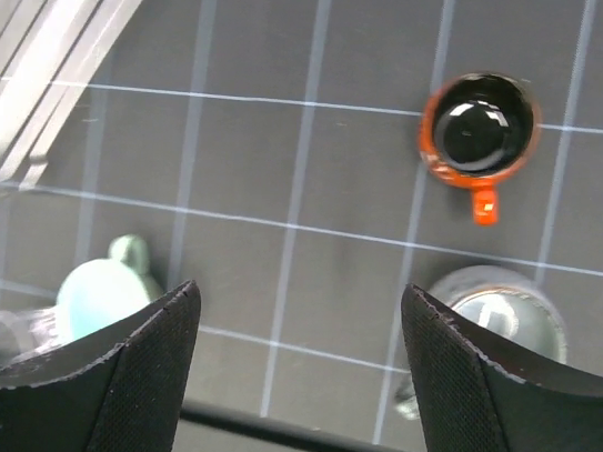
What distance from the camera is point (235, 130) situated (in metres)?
0.399

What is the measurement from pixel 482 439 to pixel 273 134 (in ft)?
1.111

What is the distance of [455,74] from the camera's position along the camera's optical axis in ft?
1.165

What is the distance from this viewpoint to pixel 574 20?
33.5cm

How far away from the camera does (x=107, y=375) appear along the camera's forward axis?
0.262ft

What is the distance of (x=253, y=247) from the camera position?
1.300ft

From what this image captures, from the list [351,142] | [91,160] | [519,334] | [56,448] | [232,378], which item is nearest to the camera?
[56,448]

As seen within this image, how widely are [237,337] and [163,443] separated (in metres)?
0.294

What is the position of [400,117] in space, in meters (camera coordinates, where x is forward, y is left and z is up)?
(0.365, -0.083, 0.091)

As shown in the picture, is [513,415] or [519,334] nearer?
[513,415]

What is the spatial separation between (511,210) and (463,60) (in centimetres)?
12.8

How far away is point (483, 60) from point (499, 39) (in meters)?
0.020

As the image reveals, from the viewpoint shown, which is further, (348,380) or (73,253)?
(73,253)

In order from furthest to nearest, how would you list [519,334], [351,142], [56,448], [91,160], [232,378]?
[91,160], [232,378], [351,142], [519,334], [56,448]

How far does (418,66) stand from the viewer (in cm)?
36.2

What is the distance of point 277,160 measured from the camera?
391 millimetres

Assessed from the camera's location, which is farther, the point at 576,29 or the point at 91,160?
the point at 91,160

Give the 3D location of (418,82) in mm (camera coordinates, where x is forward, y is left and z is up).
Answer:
(362, -97, 119)

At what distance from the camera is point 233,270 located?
15.79 inches

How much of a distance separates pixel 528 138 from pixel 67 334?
1.307 feet

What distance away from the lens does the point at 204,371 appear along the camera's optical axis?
409 millimetres

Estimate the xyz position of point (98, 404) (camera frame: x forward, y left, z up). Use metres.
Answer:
(0.077, 0.036, -0.032)

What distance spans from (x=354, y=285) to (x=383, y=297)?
0.086 ft
